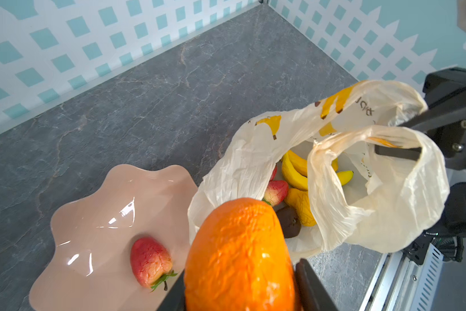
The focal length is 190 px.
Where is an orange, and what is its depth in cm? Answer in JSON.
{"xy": [243, 301], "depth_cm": 6.0}
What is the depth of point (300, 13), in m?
0.68
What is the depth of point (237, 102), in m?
0.50
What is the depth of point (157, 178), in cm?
34.3
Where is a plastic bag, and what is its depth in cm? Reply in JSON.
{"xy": [385, 103], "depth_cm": 17.4}
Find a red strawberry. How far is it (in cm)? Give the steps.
Location: (150, 256)
Opposite edges: (140, 238), (160, 284)
Size in pixels = √((160 − 140)² + (284 − 238)²) = 50 px
True size ≈ 7.4 cm
Distance = focal length × true size ÷ size in pixels = 190 × 7.4 ÷ 50 = 28.1 cm
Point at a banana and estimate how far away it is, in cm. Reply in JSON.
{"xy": [294, 178], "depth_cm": 40.7}
